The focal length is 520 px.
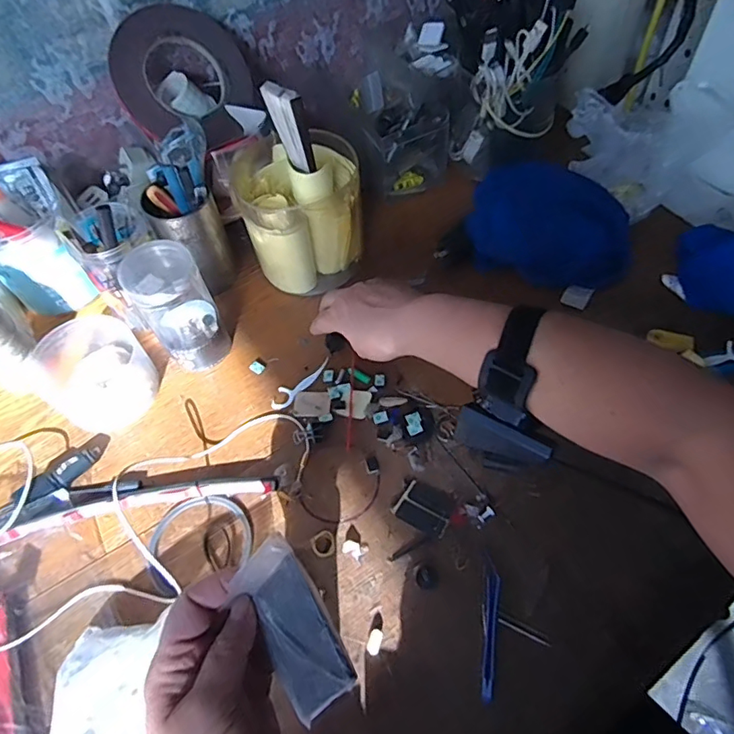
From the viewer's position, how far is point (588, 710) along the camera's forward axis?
0.34m

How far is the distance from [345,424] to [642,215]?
40.6 centimetres

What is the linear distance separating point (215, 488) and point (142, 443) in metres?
0.10

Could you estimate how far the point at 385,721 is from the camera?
356mm

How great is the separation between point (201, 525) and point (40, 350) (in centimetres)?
23.5

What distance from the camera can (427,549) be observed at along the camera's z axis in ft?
1.36

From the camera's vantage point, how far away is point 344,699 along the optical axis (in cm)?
36.4

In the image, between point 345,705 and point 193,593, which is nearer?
point 193,593

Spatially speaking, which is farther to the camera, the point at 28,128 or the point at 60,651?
the point at 28,128

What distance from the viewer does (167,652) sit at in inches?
10.24

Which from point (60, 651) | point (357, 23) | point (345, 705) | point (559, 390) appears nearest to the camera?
point (559, 390)

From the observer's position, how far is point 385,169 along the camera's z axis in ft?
2.02

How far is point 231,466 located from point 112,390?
141mm

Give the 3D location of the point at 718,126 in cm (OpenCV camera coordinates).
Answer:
(38.2, -26.1, 56.3)

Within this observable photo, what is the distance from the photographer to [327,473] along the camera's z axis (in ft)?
1.51

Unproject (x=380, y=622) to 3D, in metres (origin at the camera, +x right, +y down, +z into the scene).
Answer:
(0.010, 0.193, 0.391)

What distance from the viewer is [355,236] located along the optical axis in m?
0.55

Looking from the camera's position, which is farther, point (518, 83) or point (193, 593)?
point (518, 83)

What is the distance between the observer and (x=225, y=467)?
46.8 cm

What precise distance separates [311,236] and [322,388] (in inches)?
6.35

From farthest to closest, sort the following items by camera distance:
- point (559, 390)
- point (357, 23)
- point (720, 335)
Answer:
point (357, 23), point (720, 335), point (559, 390)

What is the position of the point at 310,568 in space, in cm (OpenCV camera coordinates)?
(-4.5, 16.2, 41.5)

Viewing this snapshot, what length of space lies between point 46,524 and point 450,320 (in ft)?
1.24
